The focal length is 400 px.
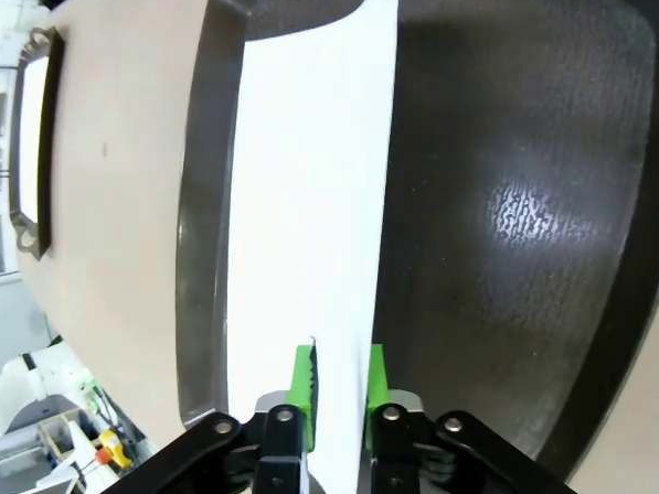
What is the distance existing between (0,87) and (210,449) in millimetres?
3475

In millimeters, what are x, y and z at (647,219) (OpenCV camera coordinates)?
(133, -12, 131)

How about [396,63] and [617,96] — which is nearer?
[617,96]

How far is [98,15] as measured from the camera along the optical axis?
1.250 feet

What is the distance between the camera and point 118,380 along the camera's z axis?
466mm

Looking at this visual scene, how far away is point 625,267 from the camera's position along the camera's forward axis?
14.1cm

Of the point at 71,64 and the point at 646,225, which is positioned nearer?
the point at 646,225

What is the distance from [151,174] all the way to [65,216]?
0.28 metres

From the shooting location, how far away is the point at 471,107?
0.18m

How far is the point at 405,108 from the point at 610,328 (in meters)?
0.15

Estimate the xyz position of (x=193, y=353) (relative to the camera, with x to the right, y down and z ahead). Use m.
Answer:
(-0.110, 0.086, 0.306)

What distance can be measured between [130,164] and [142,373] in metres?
0.23

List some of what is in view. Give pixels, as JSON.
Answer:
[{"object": "sheet", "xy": [311, 173]}]

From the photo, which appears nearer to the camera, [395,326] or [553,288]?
[553,288]

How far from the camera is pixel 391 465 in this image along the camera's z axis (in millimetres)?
83

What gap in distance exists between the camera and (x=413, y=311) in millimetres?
220

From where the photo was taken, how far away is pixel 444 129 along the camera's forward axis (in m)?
0.19

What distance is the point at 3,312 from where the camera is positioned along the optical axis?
2.44 m
